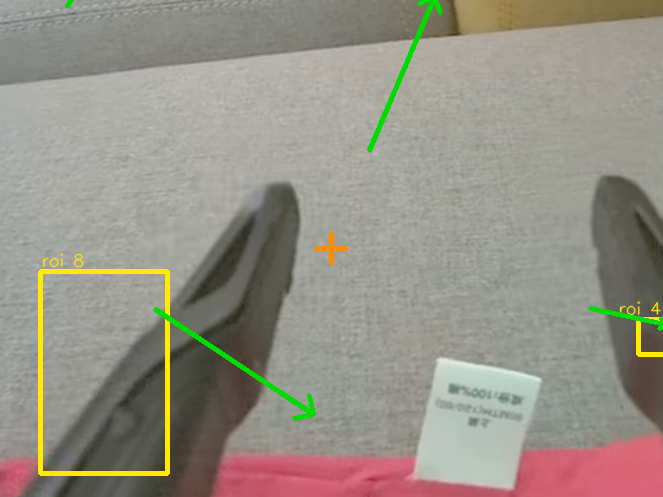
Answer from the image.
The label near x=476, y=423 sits 18 centimeters from the camera.
